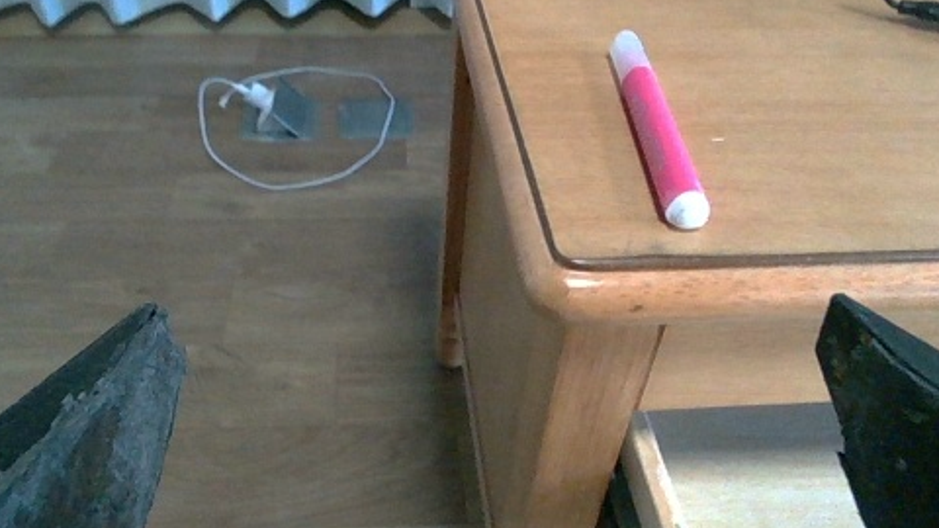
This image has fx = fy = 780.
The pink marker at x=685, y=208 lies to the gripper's right.
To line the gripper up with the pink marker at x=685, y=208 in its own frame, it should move 3.5 in to the right and 3.0 in down.
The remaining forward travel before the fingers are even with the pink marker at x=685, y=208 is 6.2 in.
